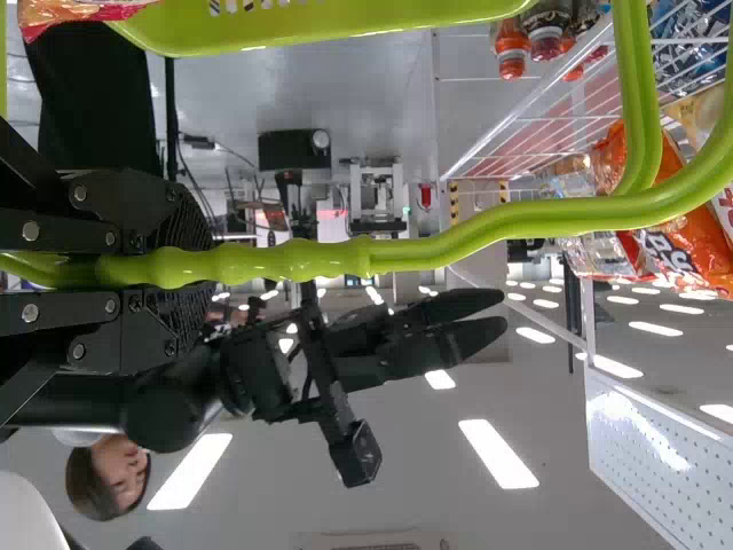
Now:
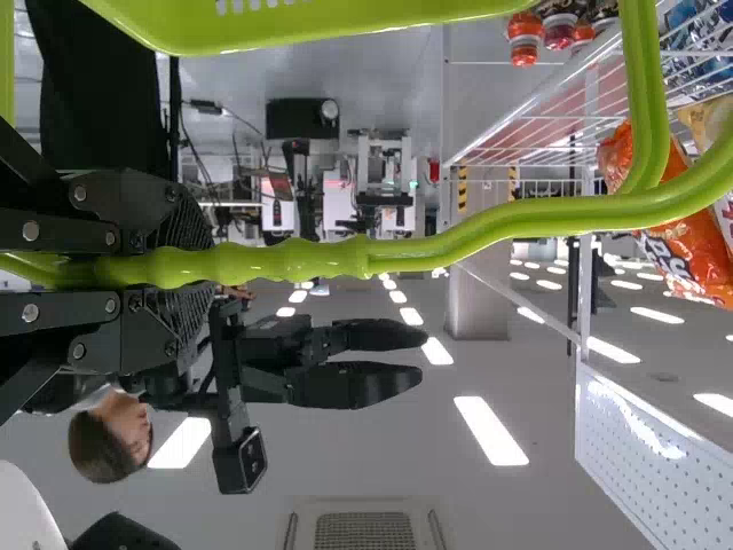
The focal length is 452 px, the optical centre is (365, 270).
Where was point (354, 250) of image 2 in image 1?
moved
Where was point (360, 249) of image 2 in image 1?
moved
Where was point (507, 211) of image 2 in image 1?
moved
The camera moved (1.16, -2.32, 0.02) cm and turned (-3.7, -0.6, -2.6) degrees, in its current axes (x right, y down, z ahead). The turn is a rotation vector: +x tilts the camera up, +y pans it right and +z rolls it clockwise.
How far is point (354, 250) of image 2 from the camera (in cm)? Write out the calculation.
Same point in image 1: it moved, so can't triangulate
Depth by eye ~ 14.6 cm
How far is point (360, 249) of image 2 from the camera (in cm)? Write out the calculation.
Same point in image 1: it moved, so can't triangulate
Depth by eye ~ 14.6 cm
